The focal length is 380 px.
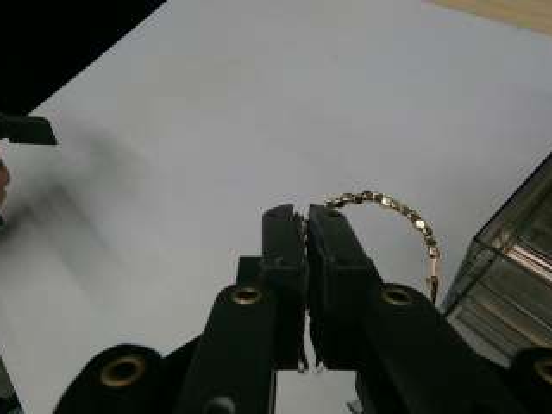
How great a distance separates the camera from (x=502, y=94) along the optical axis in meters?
0.30

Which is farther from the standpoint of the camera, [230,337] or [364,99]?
[364,99]

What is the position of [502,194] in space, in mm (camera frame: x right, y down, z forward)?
(154, -9, 260)

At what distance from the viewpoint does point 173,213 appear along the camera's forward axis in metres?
0.33

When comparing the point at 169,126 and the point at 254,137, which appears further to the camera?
the point at 169,126

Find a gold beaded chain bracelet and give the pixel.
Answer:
[392, 207]

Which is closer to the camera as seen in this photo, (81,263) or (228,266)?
(228,266)

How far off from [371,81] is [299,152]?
0.10 metres

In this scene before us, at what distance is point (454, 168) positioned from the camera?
0.28m

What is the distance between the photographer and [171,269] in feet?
1.00

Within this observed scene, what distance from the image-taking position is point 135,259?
0.32 metres

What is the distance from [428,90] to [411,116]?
1.19 inches

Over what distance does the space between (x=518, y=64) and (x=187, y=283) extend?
0.32m

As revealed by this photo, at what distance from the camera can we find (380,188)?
28.8cm

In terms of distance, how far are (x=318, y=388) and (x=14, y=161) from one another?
431 millimetres

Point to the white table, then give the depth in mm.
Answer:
(242,104), 374 mm

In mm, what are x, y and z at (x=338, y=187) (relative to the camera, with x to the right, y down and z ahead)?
(50, -16, 299)

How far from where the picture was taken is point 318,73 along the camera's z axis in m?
0.36

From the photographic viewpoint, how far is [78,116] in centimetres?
44.3
